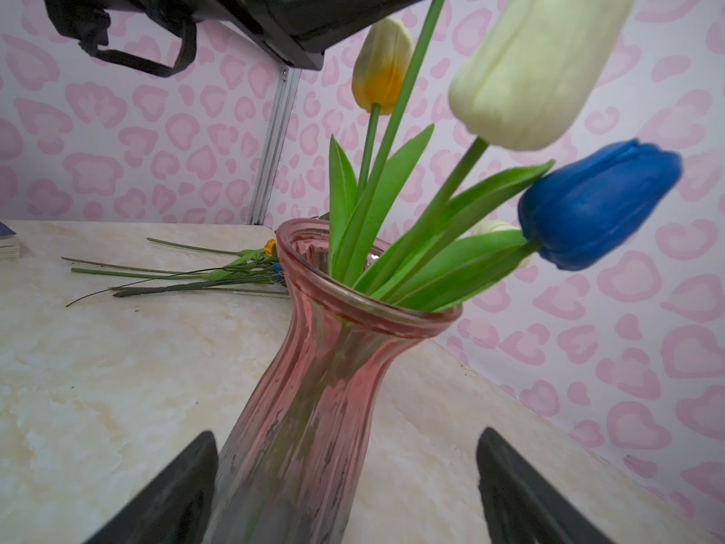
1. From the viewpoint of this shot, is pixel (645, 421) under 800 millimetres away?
yes
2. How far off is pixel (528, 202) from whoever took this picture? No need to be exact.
115 millimetres
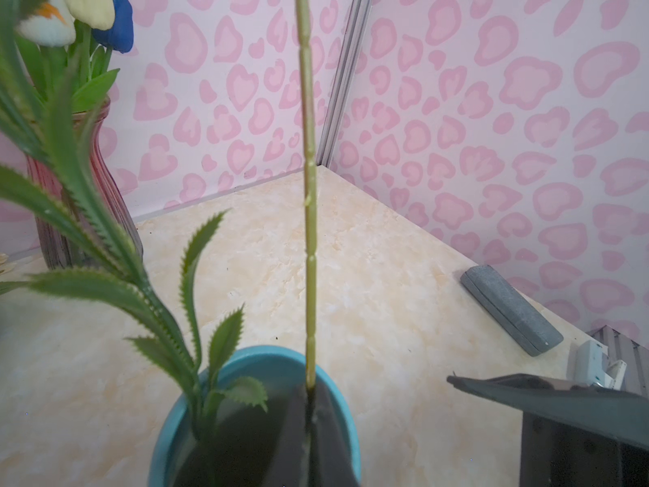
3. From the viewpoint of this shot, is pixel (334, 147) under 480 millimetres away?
no
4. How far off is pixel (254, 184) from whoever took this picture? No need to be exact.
660 millimetres
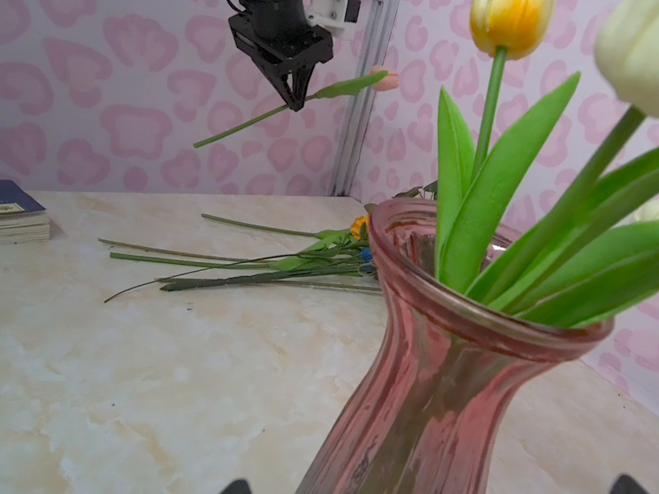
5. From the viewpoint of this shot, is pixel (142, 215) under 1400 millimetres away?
yes
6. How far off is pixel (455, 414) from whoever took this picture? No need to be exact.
146 millimetres
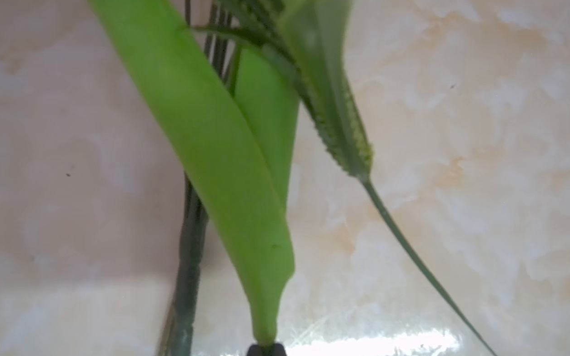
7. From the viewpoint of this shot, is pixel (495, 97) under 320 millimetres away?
yes
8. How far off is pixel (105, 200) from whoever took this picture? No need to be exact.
116 millimetres
